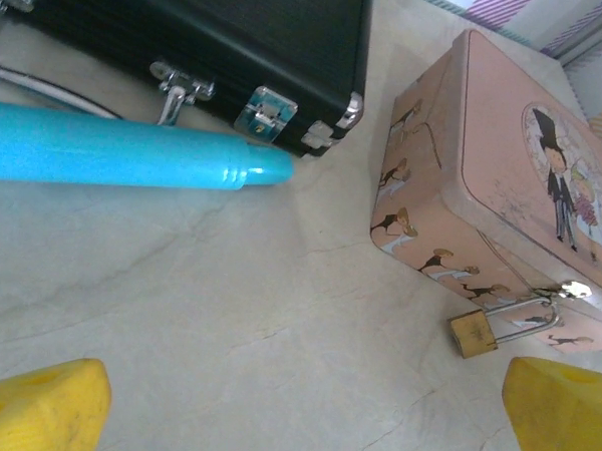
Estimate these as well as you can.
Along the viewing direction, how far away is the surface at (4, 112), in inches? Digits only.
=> 6.5
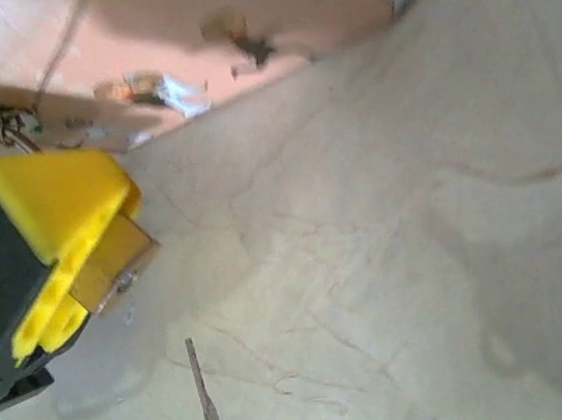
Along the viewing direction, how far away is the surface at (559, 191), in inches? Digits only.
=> 4.5
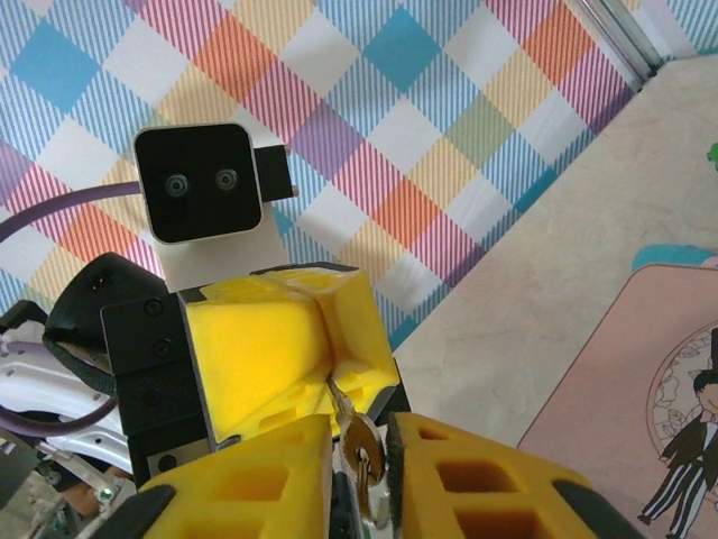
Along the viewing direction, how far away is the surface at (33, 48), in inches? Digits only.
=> 23.4
